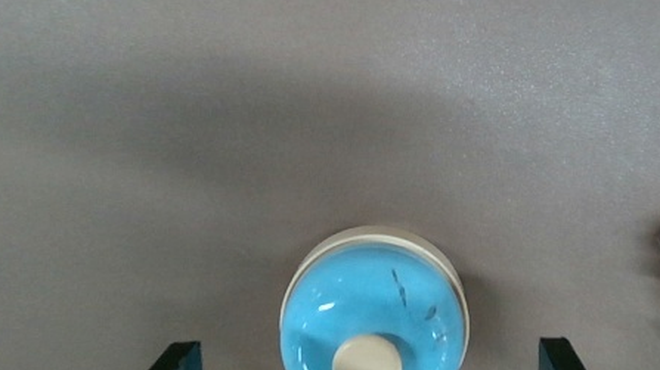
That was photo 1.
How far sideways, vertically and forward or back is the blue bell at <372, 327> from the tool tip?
Right: 0.1 cm, up: 0.6 cm and forward: 0.2 cm
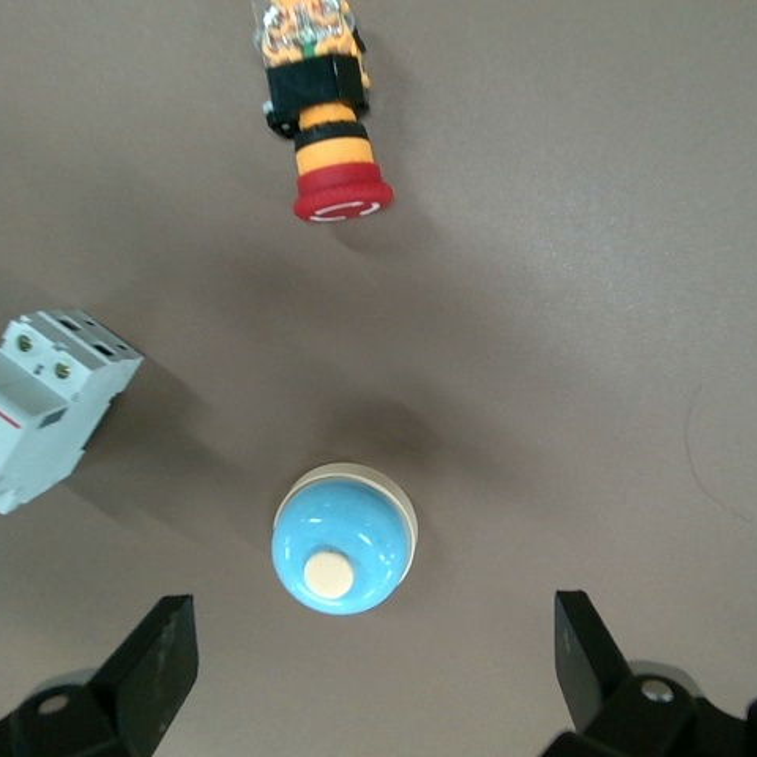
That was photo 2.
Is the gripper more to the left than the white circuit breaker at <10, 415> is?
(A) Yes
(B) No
(B) No
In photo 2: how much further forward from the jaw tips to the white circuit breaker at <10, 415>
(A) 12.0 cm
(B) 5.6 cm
(B) 5.6 cm
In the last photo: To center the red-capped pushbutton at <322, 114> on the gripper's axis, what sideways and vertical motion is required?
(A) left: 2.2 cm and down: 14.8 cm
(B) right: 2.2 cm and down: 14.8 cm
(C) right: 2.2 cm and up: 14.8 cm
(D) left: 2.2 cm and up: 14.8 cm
(D) left: 2.2 cm and up: 14.8 cm
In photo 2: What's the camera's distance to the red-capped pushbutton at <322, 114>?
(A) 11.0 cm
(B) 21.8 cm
(B) 21.8 cm
